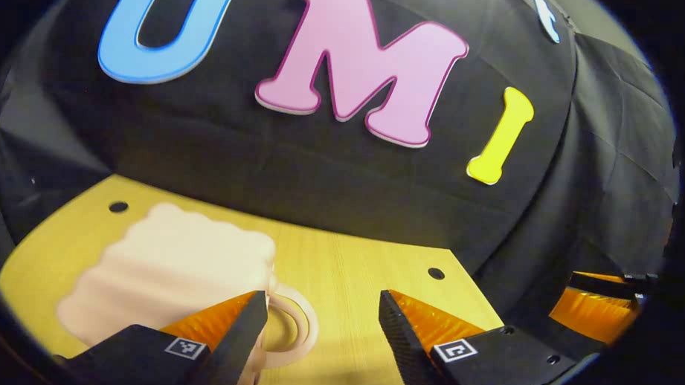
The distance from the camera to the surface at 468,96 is 41.9 cm.
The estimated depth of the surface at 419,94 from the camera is 40.0 cm.
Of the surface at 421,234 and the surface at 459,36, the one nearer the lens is the surface at 459,36.
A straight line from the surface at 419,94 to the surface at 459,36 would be 17.9 cm long.
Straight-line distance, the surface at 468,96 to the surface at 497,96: 9.0 cm.
